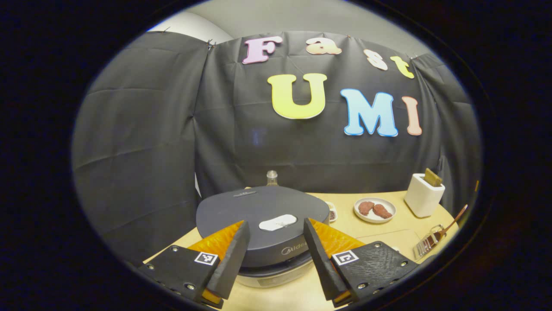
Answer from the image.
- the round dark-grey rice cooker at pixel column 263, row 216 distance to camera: 19.1 cm
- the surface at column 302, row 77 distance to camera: 67.3 cm
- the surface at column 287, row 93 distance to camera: 69.3 cm
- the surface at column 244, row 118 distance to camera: 76.3 cm
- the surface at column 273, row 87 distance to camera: 70.2 cm
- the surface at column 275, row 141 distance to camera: 75.1 cm
